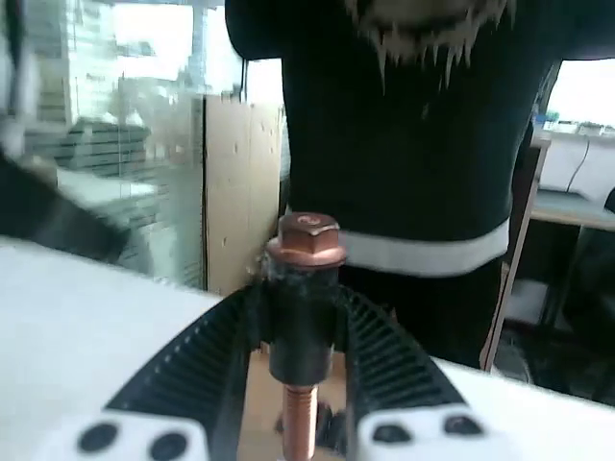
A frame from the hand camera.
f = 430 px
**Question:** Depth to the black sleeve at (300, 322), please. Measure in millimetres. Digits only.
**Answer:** 127

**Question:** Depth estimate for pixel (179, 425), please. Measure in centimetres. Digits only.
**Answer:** 7.6

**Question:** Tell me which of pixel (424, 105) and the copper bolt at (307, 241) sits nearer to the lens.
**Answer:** copper bolt at (307, 241)

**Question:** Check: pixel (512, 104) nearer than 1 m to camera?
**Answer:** Yes

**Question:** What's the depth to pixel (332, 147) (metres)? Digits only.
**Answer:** 0.539

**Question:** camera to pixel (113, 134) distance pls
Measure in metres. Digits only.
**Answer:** 0.951

